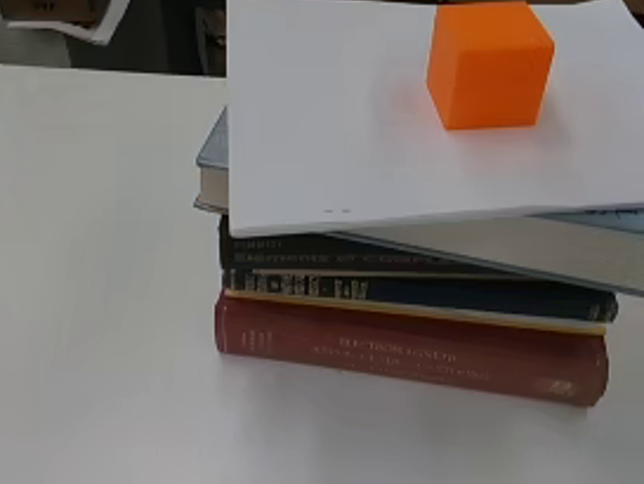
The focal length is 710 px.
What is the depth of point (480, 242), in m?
0.371
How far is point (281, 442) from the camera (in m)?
0.436
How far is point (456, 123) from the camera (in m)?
0.396
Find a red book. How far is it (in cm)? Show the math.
Position in the image: (555, 367)
Endpoints: (216, 330), (607, 372)
Size in the image = √((607 − 216)² + (372 − 330)²) = 393 px
Real size ≈ 23.6 cm
Distance from the camera = focal length × real size ÷ size in the image = 710 × 23.6 ÷ 393 = 42.6 cm
